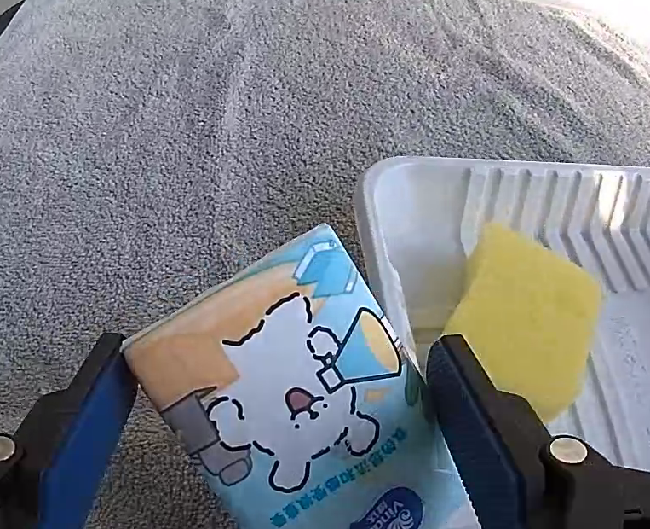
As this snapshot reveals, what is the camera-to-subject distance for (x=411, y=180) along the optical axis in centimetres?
21.0

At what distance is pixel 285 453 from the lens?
0.10 metres

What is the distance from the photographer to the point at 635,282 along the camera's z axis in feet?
0.75

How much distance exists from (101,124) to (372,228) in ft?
0.52

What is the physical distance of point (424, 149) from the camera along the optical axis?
0.27 m

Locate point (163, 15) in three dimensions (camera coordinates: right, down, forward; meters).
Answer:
(-0.109, -0.169, 0.318)

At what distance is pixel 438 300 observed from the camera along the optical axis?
209 mm

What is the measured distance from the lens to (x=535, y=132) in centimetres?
28.7

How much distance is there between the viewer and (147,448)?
15.8cm

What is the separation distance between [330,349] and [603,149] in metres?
0.27

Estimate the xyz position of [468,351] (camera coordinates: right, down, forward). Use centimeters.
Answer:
(3.0, 1.9, 10.7)

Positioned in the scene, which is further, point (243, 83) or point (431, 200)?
point (243, 83)

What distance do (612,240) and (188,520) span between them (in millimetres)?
229

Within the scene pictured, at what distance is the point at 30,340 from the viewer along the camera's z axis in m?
0.17

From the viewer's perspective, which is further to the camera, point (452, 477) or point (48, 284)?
point (48, 284)

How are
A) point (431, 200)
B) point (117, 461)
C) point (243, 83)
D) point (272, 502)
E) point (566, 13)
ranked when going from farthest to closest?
point (566, 13)
point (243, 83)
point (431, 200)
point (117, 461)
point (272, 502)

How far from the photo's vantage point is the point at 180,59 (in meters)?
0.29

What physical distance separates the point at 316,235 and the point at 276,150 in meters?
0.15

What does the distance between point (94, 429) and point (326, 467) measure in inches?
1.77

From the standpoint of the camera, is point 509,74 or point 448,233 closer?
point 448,233

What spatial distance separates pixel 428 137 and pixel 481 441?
21.2 cm

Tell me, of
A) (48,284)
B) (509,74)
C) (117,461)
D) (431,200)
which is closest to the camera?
(117,461)

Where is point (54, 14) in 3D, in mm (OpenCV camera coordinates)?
(-194, -177, 312)
